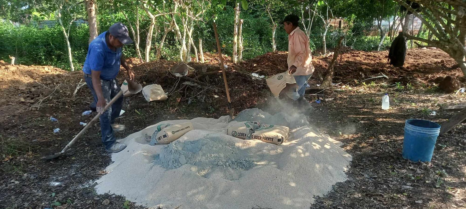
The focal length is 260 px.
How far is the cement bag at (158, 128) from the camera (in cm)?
348.0
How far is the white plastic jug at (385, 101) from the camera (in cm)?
472.7
